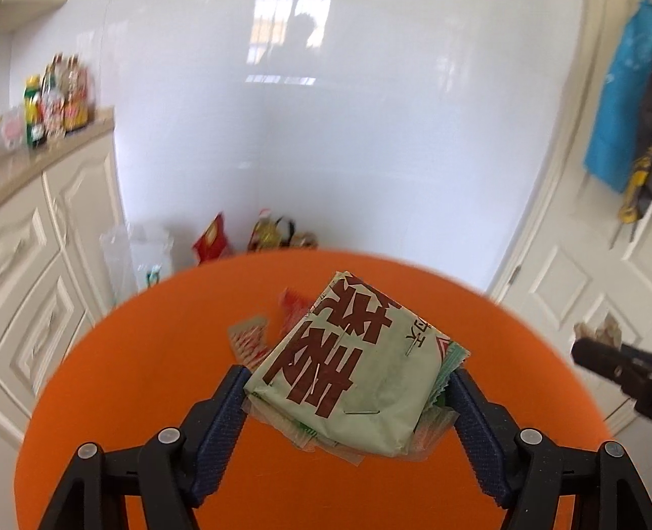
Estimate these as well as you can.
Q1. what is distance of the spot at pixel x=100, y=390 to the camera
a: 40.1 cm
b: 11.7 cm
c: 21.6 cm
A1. c

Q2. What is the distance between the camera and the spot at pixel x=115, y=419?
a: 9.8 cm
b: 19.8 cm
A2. b

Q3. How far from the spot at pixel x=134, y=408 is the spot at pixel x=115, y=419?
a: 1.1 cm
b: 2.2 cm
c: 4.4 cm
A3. b

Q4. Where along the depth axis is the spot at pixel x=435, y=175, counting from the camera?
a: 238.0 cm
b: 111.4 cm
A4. b

